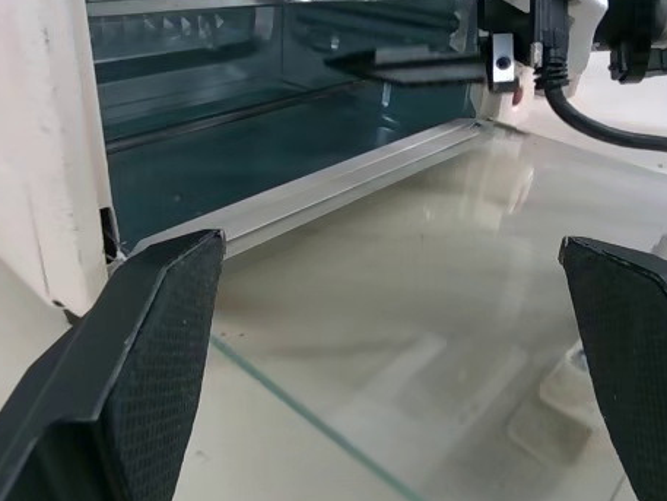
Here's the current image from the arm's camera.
**Quick check: how far is the point at (378, 418) from the point at (600, 341)? Answer in mm. Number only.**
137

**Quick check: how far is the point at (75, 98) from the point at (539, 374)? Answer in mm. Number only.**
196

**Quick check: how far is the point at (440, 250) from the point at (193, 384)? Answer in mm. Number only.**
229

